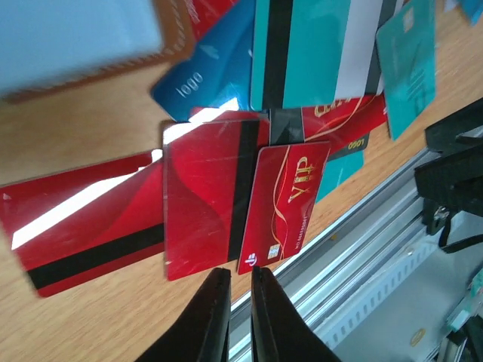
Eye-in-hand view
(1) Measuring sideways from the red VIP credit card at x=79, y=224, which edge of the frame, left or right, could a ruler reach only in the longest distance?
Solution: Right
(2) From the camera's view, which of right or left makes the statement 'the blue VIP card at x=213, y=78 lies to the ___ of the red VIP credit card at x=79, y=224' true?
Solution: Right
